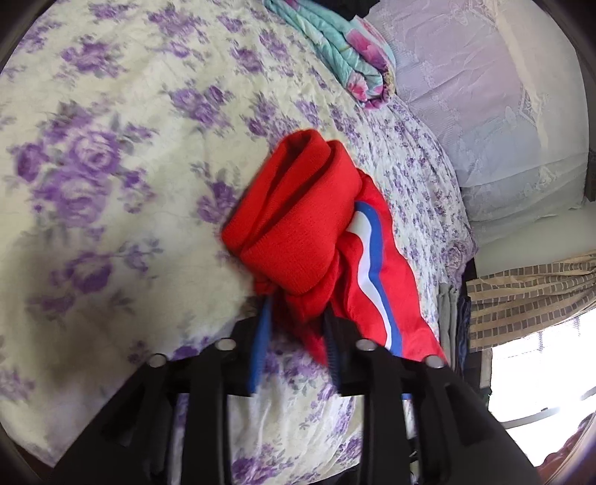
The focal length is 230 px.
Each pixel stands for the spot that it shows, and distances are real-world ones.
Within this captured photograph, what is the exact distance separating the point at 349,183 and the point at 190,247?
105 millimetres

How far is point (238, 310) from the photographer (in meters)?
0.112

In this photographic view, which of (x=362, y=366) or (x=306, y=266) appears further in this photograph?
(x=306, y=266)

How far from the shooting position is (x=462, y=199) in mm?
855

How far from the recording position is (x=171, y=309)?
0.085 meters

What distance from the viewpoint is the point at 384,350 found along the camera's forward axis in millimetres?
71

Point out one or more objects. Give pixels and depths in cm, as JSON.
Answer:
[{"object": "red pants", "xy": [298, 231], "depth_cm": 10.8}]

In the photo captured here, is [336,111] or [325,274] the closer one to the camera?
[325,274]

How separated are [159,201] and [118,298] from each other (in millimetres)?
48

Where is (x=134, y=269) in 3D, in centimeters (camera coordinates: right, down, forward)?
(-6.5, 1.0, 7.6)

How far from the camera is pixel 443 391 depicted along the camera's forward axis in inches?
1.88

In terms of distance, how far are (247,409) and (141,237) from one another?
0.323 ft

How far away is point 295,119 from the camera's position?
0.205 meters

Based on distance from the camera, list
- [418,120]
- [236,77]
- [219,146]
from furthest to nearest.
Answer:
[418,120] > [236,77] > [219,146]

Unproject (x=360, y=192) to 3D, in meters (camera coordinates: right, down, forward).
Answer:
(0.047, -0.038, 0.156)

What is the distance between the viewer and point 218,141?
5.03 inches

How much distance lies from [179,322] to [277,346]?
0.059 meters

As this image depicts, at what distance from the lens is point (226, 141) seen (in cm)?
13.4
